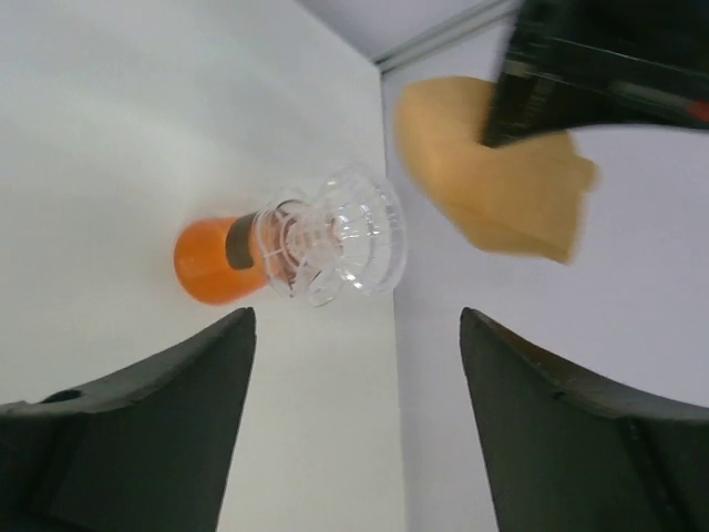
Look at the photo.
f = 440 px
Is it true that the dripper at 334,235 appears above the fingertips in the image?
yes
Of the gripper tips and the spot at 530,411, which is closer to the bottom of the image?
the spot at 530,411
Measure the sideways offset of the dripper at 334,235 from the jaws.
left by 1.8 centimeters
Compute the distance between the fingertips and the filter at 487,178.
13.9 centimeters
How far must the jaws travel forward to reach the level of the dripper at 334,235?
14.0 centimeters
